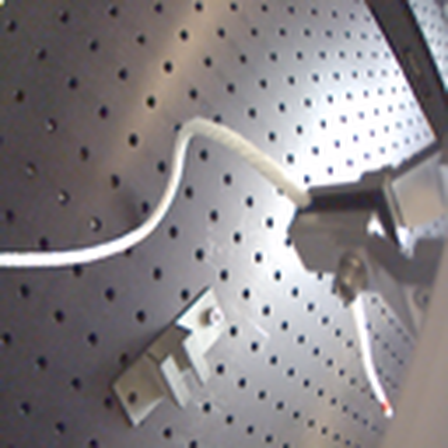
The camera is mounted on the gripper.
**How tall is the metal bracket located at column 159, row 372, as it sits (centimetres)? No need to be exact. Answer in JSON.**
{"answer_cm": 3}

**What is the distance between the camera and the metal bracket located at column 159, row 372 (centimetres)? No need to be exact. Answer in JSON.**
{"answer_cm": 23}

